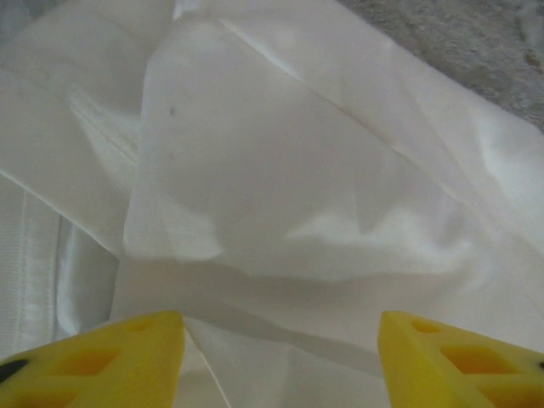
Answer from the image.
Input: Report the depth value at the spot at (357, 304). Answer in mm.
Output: around 117 mm
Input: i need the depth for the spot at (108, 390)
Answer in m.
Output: around 0.057 m
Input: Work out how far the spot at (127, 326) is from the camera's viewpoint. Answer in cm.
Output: around 8.0 cm
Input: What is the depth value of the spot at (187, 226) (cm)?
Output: around 10.1 cm
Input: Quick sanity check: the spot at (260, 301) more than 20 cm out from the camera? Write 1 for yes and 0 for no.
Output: 0
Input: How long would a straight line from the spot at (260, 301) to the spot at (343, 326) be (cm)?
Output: around 3.1 cm
